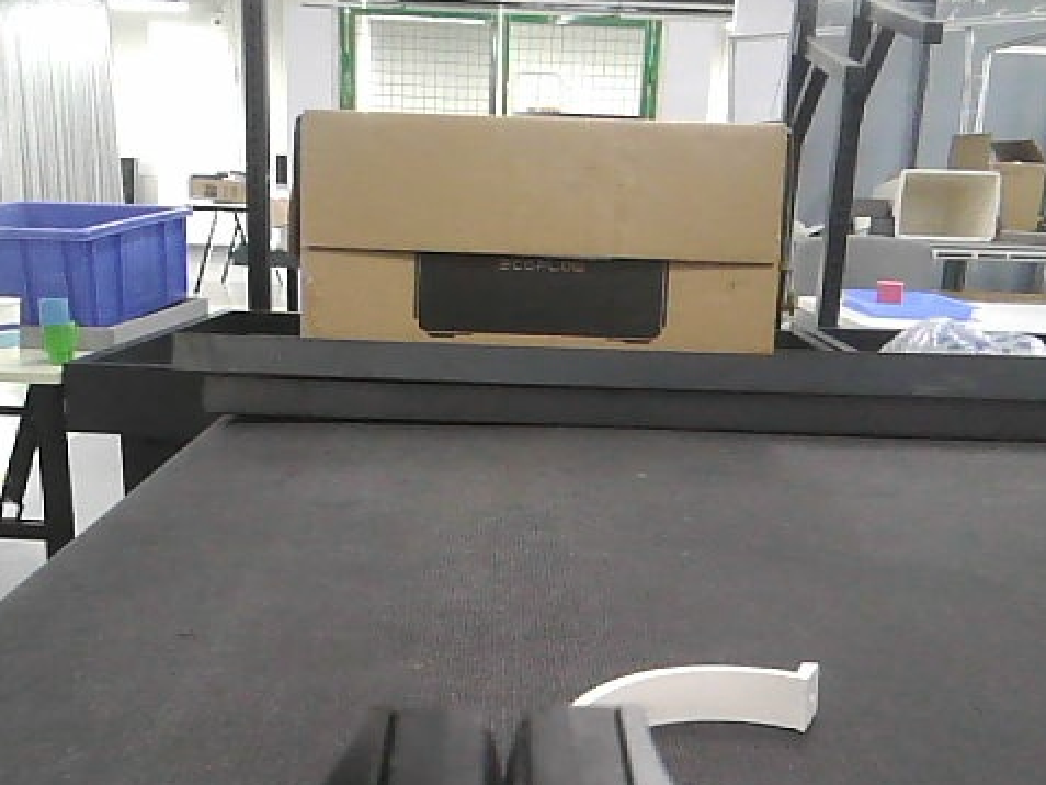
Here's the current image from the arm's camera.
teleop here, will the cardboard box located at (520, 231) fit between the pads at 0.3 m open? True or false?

true

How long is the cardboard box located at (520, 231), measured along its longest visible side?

About 0.47 m.

